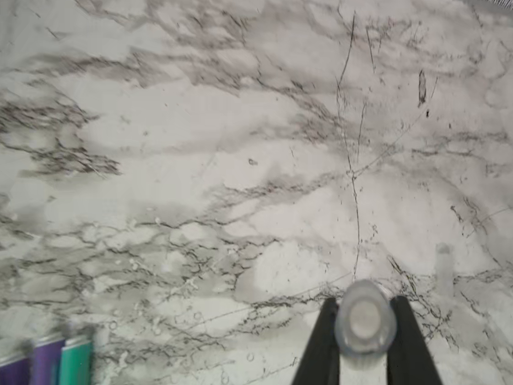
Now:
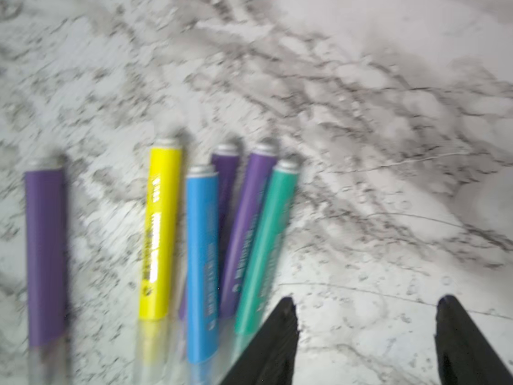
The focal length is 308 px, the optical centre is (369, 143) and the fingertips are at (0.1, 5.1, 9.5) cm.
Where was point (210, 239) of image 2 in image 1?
out of view
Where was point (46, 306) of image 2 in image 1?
out of view
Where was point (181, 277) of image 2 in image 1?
out of view
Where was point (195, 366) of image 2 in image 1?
out of view
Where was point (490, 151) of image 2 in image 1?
[252, 241]
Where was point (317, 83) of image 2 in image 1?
[94, 260]
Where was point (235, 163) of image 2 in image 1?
[25, 365]
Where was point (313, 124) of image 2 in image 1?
[97, 294]
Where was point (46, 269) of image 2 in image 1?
out of view
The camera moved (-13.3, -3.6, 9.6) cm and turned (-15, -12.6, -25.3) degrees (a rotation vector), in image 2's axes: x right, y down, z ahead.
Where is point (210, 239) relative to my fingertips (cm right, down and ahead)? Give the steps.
Match in image 1: out of view, so can't triangulate
Depth by eye ≈ 17.1 cm
Right of the camera ≈ -8.8 cm
Down from the camera ≈ 5.0 cm
Offset = (right, down, depth) − fingertips = (-8.8, 5.0, 17.1) − (0.1, 5.1, 9.5) = (-8.9, -0.1, 7.6) cm
Between the fingers? no
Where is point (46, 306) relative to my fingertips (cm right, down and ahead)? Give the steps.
Match in image 1: out of view, so can't triangulate
Depth by eye ≈ 17.7 cm
Right of the camera ≈ -18.6 cm
Down from the camera ≈ 8.8 cm
Offset = (right, down, depth) − fingertips = (-18.6, 8.8, 17.7) − (0.1, 5.1, 9.5) = (-18.7, 3.7, 8.2) cm
Between the fingers? no
